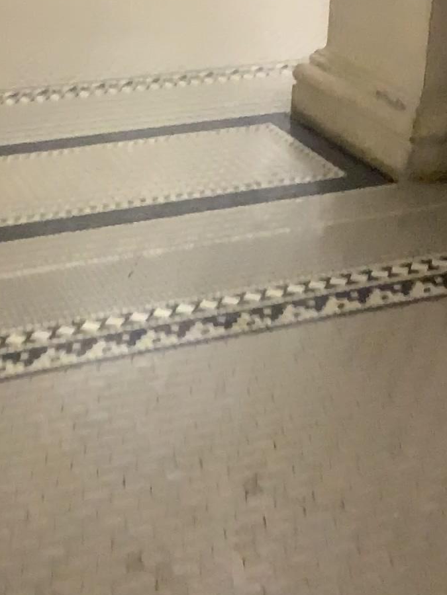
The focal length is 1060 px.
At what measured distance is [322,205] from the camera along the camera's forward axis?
3303mm

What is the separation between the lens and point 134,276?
2.82 metres

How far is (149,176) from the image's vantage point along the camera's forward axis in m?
3.48

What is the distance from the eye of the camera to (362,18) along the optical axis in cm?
364

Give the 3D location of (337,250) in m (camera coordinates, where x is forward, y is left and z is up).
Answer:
(3.01, -0.32, 0.13)

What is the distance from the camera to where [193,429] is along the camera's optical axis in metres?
2.20

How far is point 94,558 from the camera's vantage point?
1844 millimetres

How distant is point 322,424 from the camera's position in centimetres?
223

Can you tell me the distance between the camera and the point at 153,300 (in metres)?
2.69

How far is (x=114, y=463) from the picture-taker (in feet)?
6.81

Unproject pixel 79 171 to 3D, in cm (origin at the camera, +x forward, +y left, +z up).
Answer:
(349, 48, 42)
